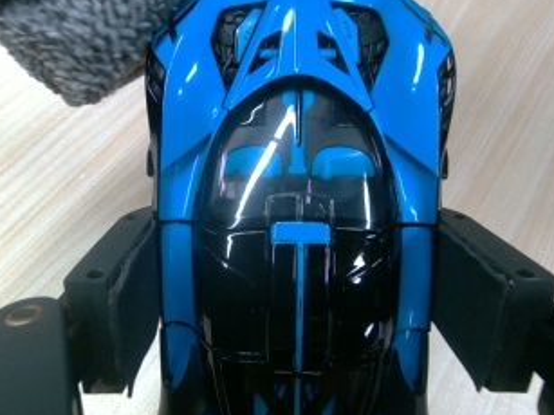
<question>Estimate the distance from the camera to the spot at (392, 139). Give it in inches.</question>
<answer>~3.1 inches.</answer>
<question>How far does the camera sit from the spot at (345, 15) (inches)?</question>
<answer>~3.1 inches.</answer>
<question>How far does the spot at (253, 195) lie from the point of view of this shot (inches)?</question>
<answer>~2.9 inches.</answer>
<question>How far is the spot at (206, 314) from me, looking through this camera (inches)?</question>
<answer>~2.9 inches.</answer>
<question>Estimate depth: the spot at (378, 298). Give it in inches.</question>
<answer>~3.0 inches.</answer>
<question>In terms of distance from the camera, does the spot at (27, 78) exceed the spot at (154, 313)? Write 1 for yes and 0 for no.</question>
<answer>1</answer>
